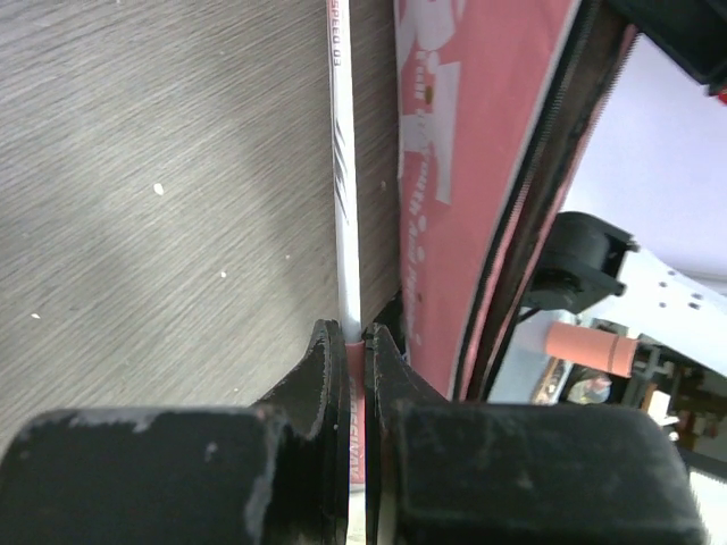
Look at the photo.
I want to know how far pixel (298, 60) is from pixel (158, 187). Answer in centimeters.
about 12 cm
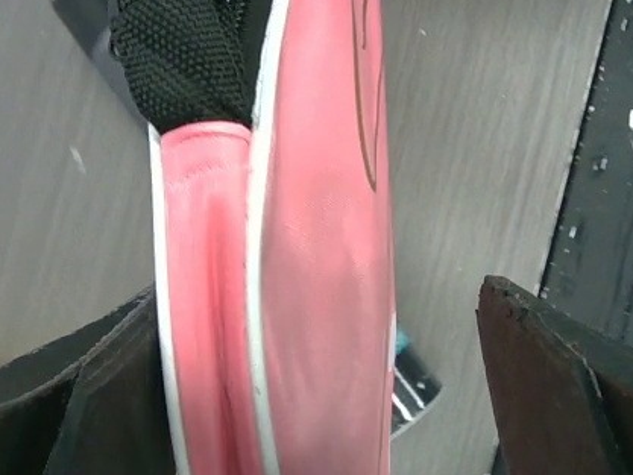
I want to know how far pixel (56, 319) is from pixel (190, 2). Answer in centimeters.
about 44 cm
